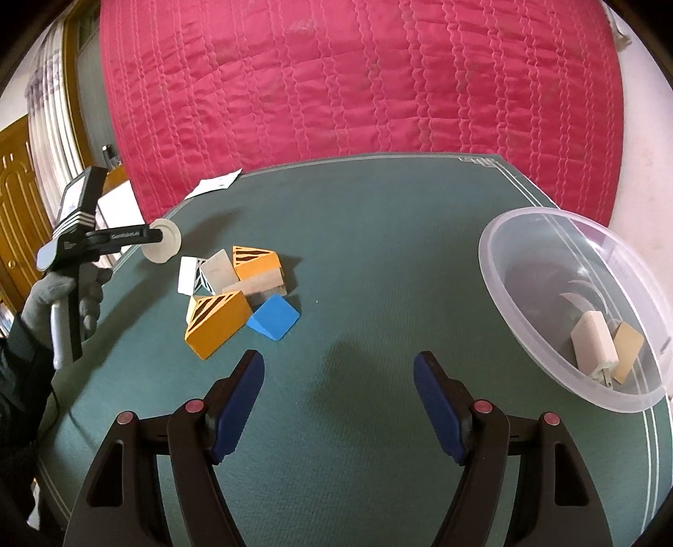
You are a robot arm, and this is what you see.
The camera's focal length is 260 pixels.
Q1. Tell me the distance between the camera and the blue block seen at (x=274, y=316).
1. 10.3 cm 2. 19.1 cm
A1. 2.

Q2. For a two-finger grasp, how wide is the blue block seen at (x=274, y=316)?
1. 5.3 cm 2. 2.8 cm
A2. 2.

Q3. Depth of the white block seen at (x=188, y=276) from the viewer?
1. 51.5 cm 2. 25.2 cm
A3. 2.

